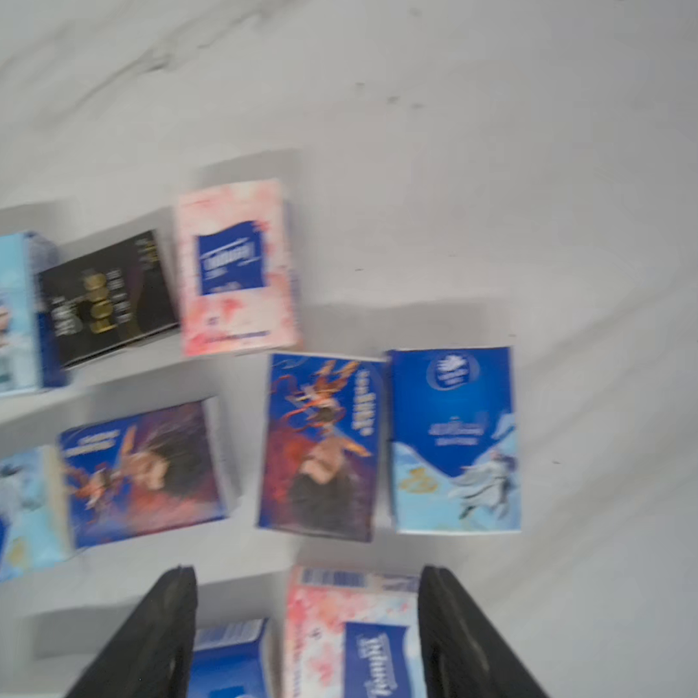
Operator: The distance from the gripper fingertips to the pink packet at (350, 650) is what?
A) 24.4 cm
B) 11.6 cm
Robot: B
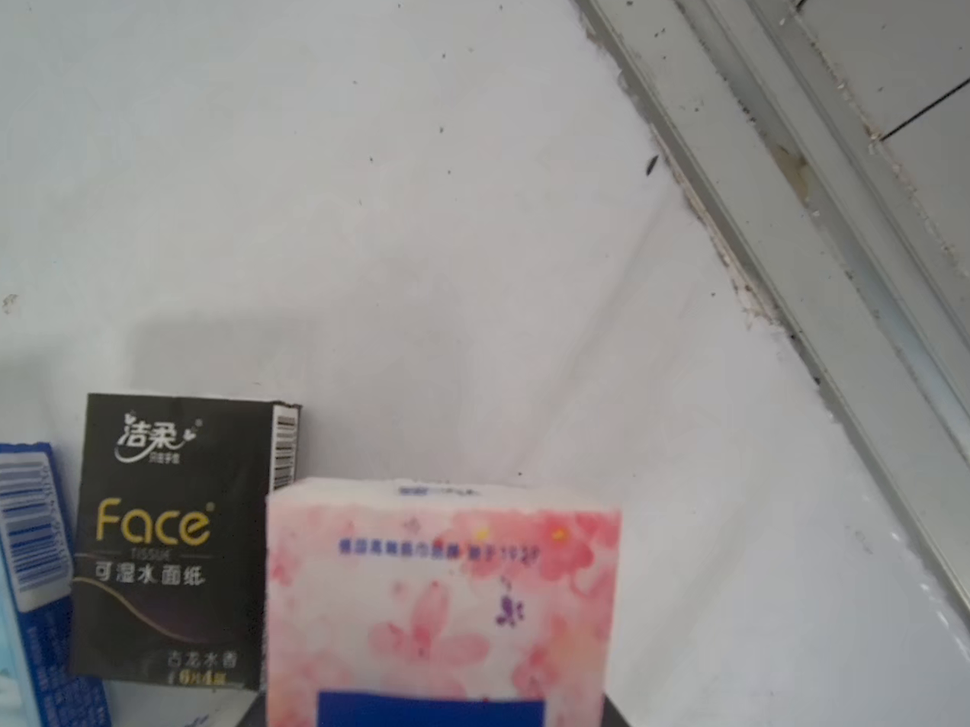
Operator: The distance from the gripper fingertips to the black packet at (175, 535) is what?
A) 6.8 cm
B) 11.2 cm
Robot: A
